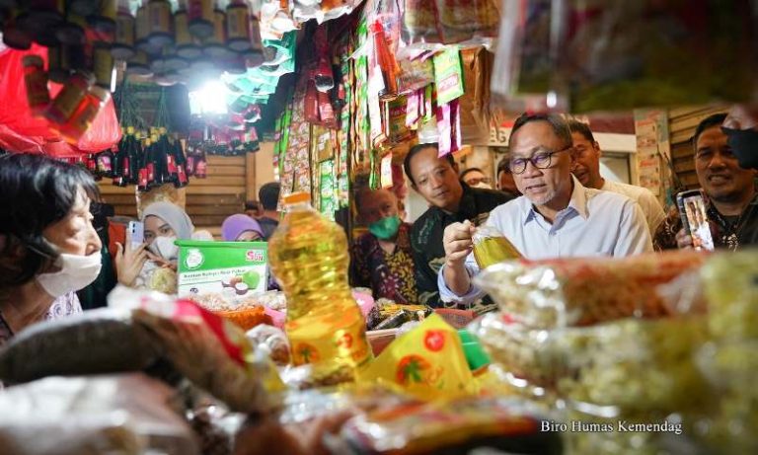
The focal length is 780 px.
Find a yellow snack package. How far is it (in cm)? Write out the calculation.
Position in the image: (424, 362)
Edges: (360, 372), (466, 362)
Apparent size = √((466 - 360)² + (372 - 362)²) = 106 px
Physical size ≈ 14.2 cm
Depth = focal length × physical size / apparent size = 780 × 14.2 / 106 = 104.5 cm
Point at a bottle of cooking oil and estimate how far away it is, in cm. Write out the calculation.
Position in the image: (316, 287)
Edges: (292, 194), (338, 366)
Apparent size = √((338 - 292)² + (366 - 194)²) = 178 px
Physical size ≈ 26.2 cm
Depth = focal length × physical size / apparent size = 780 × 26.2 / 178 = 114.8 cm
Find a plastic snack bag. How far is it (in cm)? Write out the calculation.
Position in the image: (582, 288)
Edges: (476, 284), (705, 259)
Apparent size = √((705 - 476)² + (284 - 259)²) = 230 px
Physical size ≈ 25.6 cm
Depth = focal length × physical size / apparent size = 780 × 25.6 / 230 = 86.8 cm
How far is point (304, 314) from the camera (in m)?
1.148
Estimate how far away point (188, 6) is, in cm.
109.6
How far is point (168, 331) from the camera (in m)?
0.880
